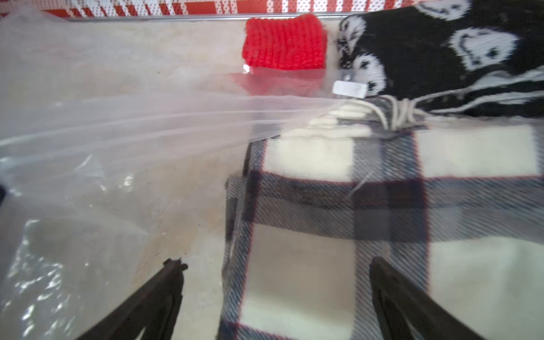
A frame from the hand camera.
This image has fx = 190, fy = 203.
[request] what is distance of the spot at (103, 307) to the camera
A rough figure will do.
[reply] It's 20 cm away.
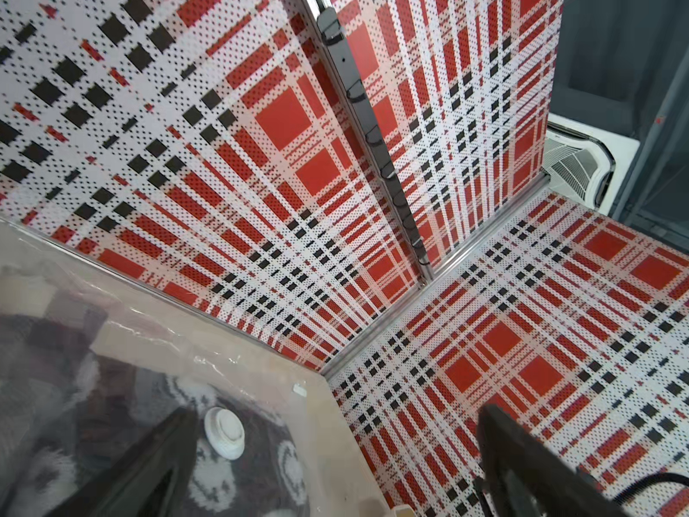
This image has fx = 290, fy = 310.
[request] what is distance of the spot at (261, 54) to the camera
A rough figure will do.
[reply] It's 39 cm away.
